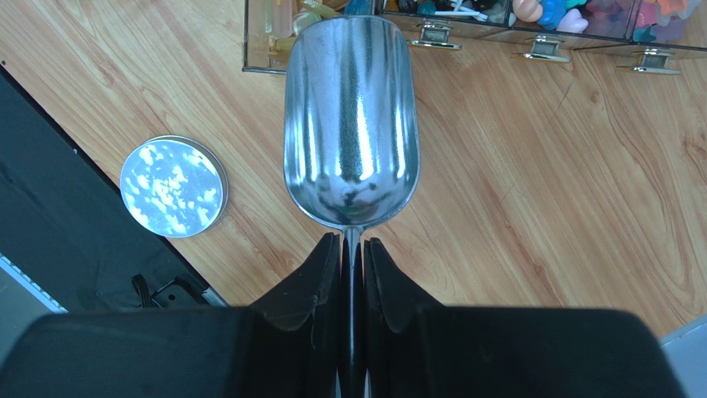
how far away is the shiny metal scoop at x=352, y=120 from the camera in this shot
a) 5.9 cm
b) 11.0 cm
b
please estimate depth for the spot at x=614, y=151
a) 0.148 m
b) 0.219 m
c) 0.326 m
c
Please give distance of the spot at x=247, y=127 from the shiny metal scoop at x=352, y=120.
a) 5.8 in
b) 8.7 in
b
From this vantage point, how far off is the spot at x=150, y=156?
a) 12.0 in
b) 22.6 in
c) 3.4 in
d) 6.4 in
a
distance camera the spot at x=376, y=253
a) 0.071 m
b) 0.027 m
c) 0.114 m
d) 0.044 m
c
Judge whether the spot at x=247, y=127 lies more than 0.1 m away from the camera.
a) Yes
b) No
a
